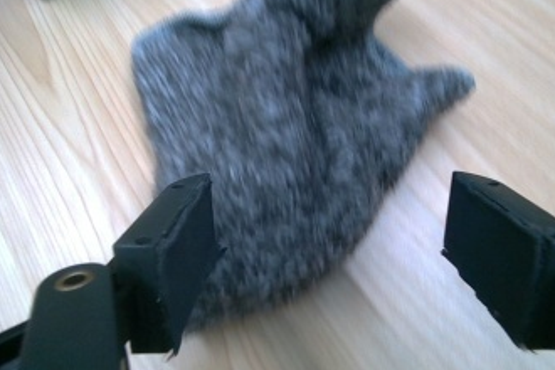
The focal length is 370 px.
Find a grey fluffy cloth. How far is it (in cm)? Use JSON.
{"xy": [342, 98], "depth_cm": 15.6}
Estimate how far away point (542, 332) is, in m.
0.07
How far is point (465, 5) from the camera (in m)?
0.21
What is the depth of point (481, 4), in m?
0.21
